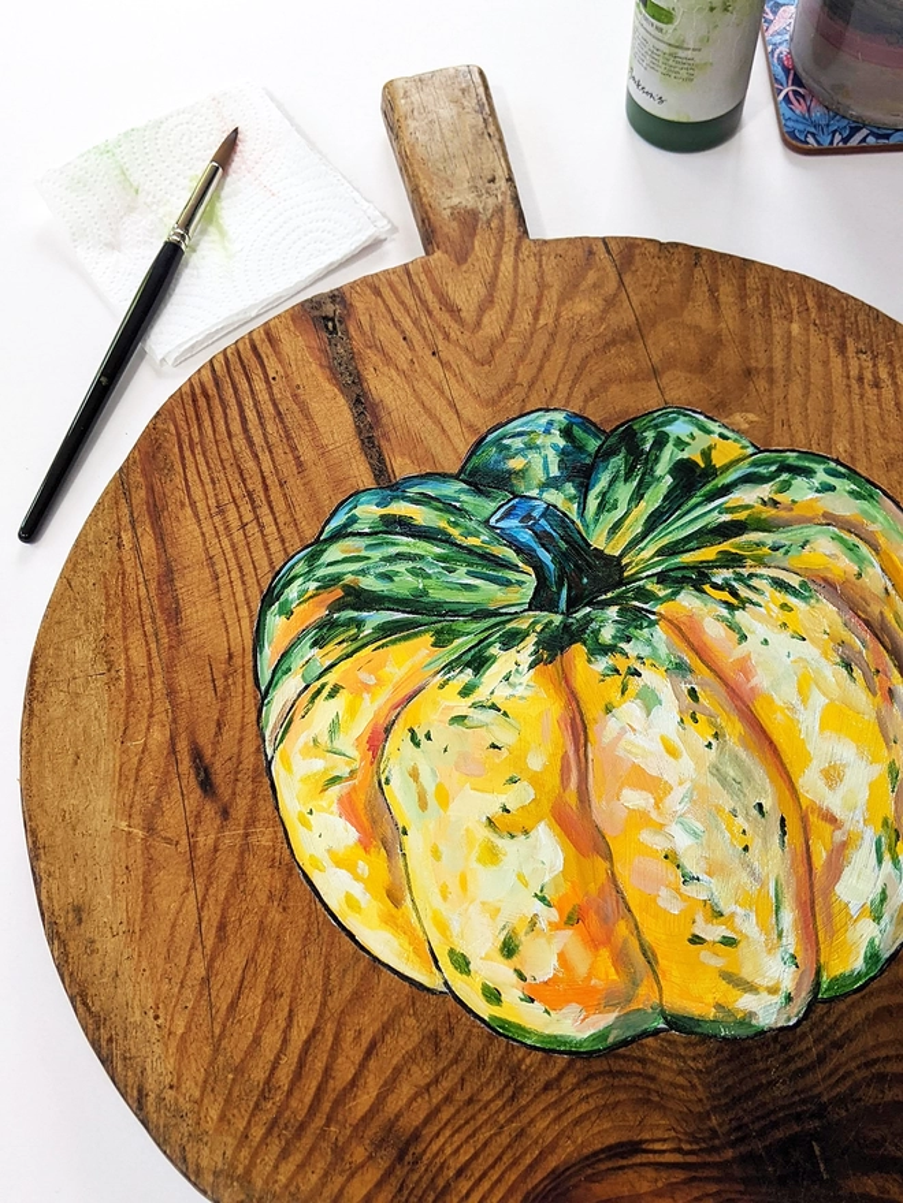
Query: Find the distance between the paintbrush and the camera. (Unit: m)
Result: 0.679
Query: Depth reading at the folded paper towel? (Unit: m)
Result: 0.698
Query: How far off is the metal ferrule from whoever took this picture? (Unit: m)
Result: 0.691
